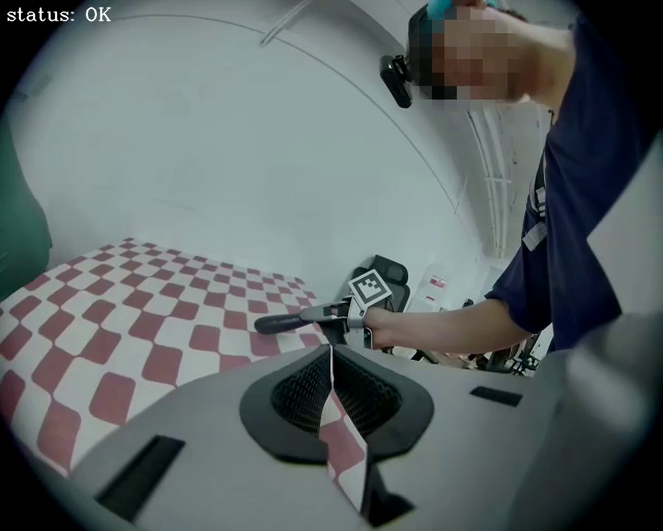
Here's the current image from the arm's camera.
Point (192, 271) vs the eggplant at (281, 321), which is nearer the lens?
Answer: The eggplant at (281, 321)
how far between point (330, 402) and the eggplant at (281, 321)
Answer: About 7.9 inches
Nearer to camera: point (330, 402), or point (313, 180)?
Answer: Point (330, 402)
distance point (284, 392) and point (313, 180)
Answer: About 37.4 inches
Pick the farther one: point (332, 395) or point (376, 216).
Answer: Point (376, 216)
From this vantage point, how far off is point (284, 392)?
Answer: About 2.3 inches
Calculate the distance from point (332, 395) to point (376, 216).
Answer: About 44.2 inches
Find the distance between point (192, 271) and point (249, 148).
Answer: About 25.2 inches
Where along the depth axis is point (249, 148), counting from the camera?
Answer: About 24.2 inches
